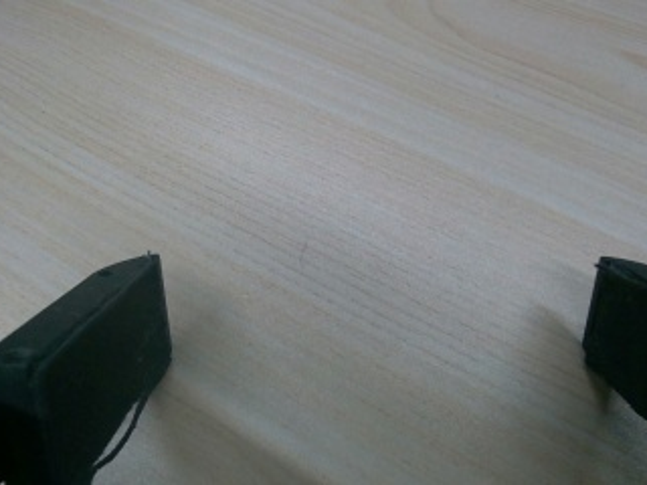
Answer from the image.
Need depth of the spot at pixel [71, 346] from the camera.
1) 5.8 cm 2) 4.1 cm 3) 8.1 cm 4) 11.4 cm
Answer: 1) 5.8 cm
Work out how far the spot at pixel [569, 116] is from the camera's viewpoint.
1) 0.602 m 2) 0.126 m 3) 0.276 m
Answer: 2) 0.126 m
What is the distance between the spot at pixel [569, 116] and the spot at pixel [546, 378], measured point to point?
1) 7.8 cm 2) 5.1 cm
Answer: 1) 7.8 cm
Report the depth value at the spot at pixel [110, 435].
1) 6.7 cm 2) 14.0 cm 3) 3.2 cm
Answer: 1) 6.7 cm
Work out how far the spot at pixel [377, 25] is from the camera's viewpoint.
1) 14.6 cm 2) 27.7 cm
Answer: 1) 14.6 cm
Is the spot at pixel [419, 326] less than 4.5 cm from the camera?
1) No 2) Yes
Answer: 1) No
